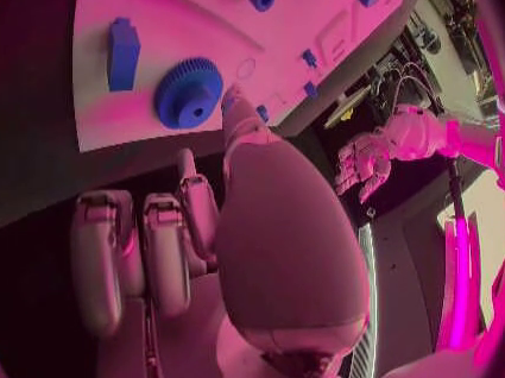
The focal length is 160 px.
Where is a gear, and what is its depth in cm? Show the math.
Pixel: (190, 92)
Opposite edges: (188, 60), (188, 128)
Span in pixels = 128 - 60 = 68 px
True span ~ 5.0 cm
Distance = focal length * true span / span in pixels = 160 * 5.0 / 68 = 11.8 cm
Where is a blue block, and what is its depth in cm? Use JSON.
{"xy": [122, 54], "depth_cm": 5.3}
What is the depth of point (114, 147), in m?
0.133
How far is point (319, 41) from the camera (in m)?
0.162
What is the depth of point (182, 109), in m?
0.119
